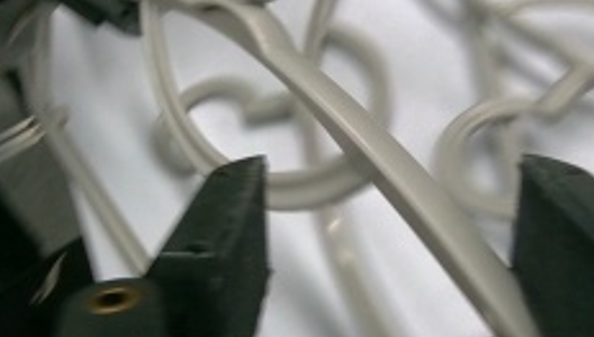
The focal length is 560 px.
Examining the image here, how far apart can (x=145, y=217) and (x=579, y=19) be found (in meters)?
0.247

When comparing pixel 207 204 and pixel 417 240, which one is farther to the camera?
pixel 417 240

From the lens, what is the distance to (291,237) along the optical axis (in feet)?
0.842

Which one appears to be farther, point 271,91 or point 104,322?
point 271,91

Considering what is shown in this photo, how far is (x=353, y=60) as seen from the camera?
0.312 meters

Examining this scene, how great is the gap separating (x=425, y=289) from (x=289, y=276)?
0.059 m

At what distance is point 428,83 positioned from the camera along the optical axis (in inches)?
11.28

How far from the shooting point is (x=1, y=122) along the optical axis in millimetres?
1452

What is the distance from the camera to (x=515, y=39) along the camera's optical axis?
0.937 ft

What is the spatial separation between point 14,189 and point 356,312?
124.6 cm

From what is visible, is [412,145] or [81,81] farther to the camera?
[81,81]

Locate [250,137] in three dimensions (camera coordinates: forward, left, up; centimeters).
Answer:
(30.0, 2.4, 1.6)

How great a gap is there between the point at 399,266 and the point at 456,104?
0.299ft

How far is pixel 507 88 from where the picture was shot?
270mm

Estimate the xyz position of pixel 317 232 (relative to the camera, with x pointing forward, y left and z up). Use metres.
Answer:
(0.254, -0.010, -0.029)

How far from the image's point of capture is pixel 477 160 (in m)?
0.251

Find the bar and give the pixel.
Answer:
(405, 186)

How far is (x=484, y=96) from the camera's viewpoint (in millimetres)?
271
